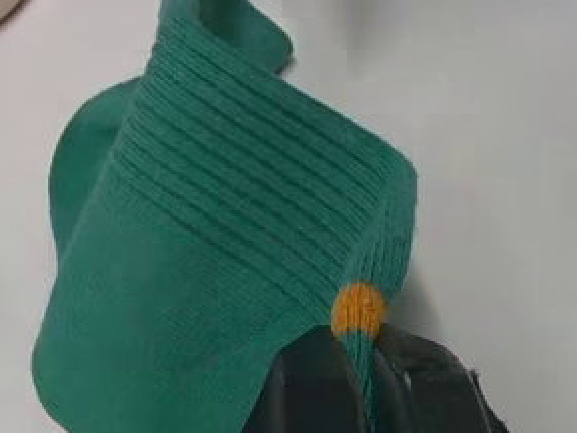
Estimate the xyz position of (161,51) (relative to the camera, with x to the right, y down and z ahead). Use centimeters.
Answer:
(-2.1, -2.8, 13.5)

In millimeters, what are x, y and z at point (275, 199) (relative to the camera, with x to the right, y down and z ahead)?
(-2, -3, 128)

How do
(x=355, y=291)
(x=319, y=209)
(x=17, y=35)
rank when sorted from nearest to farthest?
(x=355, y=291) < (x=319, y=209) < (x=17, y=35)

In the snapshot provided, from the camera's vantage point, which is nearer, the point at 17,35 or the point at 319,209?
the point at 319,209

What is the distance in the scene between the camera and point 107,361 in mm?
141

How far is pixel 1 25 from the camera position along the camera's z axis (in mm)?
345

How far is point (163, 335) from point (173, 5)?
65 millimetres

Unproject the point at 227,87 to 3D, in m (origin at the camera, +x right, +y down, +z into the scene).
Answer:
(-0.010, -0.021, 0.130)

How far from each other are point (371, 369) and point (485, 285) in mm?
77

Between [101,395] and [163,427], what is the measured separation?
0.015 meters

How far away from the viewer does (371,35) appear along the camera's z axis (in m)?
0.223

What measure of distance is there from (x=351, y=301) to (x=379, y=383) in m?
0.014

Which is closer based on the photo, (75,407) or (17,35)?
(75,407)

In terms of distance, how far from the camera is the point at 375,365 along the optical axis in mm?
80

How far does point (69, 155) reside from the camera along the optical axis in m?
0.200

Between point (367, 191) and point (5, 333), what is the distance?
127 millimetres

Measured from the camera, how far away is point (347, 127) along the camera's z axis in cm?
12.5

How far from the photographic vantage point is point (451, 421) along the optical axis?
2.75 inches

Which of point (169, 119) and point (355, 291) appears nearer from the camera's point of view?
point (355, 291)

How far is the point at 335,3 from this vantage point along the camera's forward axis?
24.1 cm

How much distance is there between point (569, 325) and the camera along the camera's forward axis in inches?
5.47

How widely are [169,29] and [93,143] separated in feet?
0.229

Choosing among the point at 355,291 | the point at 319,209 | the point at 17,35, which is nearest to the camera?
the point at 355,291
